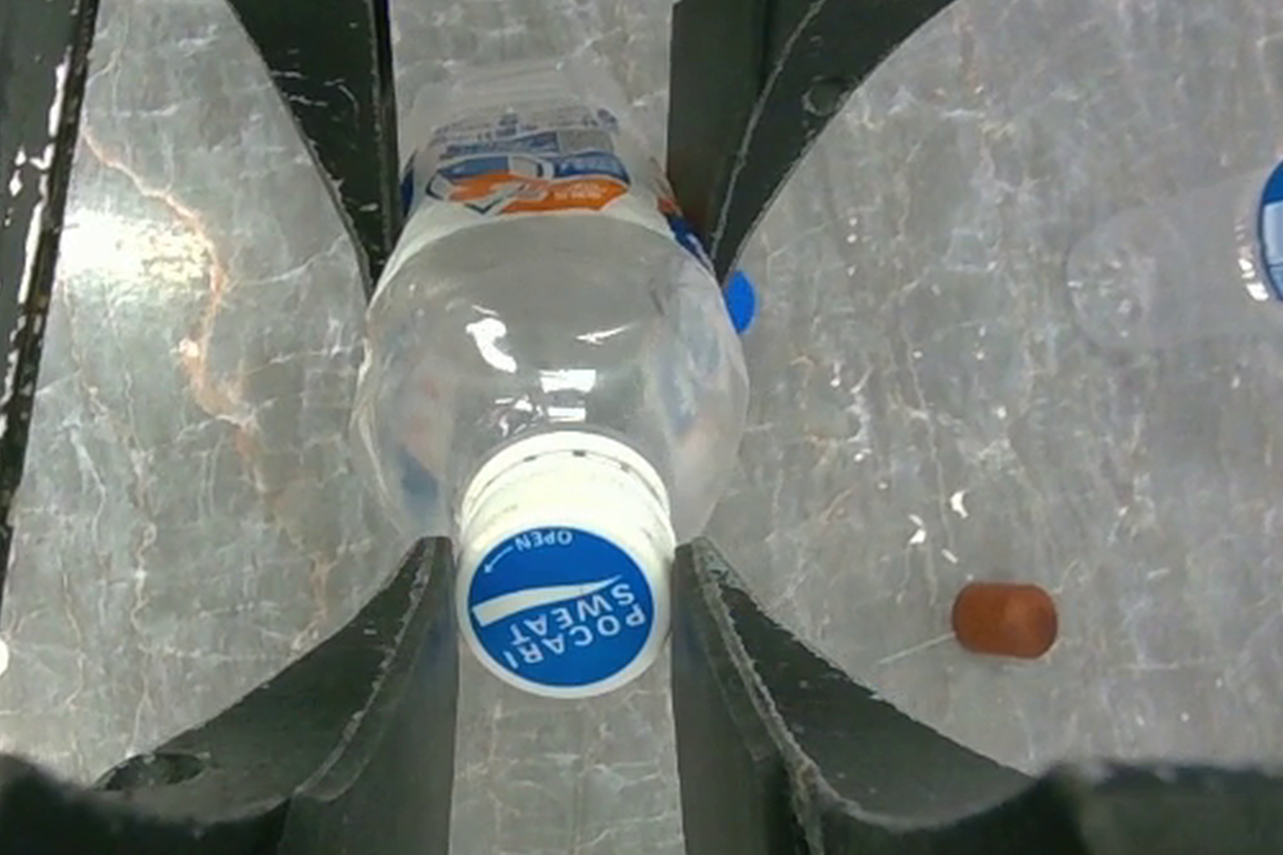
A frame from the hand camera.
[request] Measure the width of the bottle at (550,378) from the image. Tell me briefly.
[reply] Probably around 0.066 meters.
